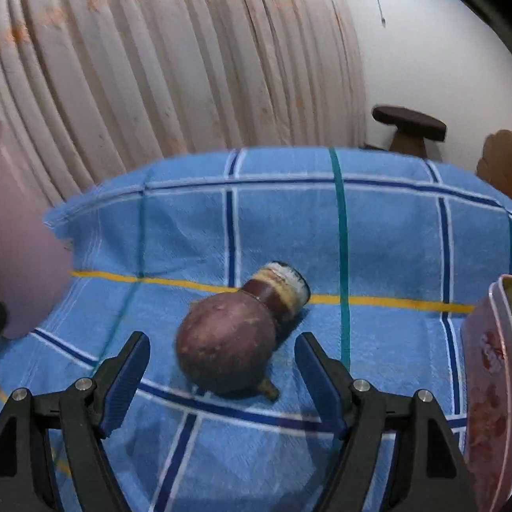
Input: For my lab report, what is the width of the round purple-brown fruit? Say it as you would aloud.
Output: Forty-four millimetres
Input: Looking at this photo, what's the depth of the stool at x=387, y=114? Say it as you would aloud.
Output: One thousand sixty-nine millimetres
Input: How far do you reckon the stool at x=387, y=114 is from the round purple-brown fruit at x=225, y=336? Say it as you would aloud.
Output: One thousand eight hundred thirty-two millimetres
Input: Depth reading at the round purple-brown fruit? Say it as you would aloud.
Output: Ninety-three millimetres
